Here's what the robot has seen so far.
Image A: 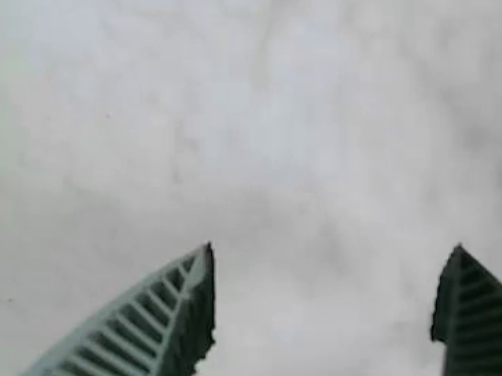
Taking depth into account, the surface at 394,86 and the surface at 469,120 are 23mm apart.
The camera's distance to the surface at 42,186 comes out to 191mm.
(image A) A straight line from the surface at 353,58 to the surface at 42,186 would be 102mm long.
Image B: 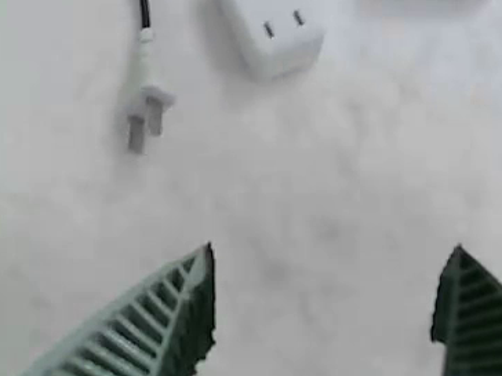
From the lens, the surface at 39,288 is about 225mm away.
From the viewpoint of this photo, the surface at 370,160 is 233mm away.
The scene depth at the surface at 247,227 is 228mm.
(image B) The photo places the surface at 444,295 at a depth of 114mm.
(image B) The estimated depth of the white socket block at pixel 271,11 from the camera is 227mm.
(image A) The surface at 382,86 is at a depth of 181mm.
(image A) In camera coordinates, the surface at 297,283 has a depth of 179mm.
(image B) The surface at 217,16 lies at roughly 251mm from the camera.
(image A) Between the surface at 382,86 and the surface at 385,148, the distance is 18mm.
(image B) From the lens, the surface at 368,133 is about 235mm away.
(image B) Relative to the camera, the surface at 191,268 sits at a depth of 120mm.
